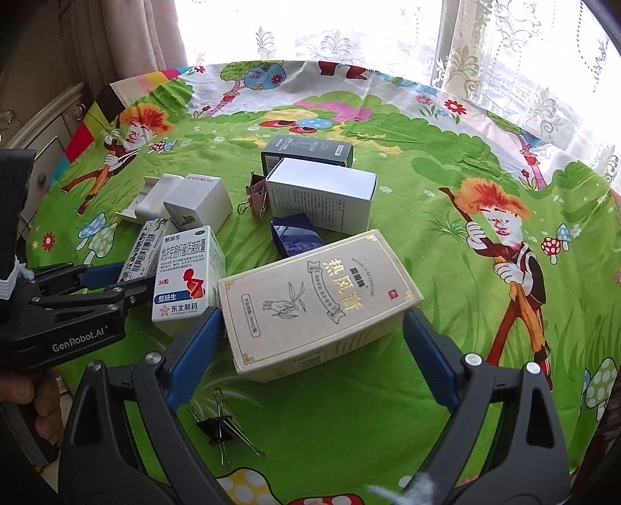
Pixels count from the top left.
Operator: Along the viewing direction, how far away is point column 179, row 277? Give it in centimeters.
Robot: About 12.9 cm from the camera.
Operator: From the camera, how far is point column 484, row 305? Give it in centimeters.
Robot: 15.3 cm or so.
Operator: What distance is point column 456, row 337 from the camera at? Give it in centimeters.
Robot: I'd estimate 14.1 cm.
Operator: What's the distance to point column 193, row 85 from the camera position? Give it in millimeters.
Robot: About 410 mm from the camera.
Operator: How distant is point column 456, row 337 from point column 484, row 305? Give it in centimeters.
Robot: My estimate is 4.2 cm.
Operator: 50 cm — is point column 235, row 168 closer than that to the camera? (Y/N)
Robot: Y.
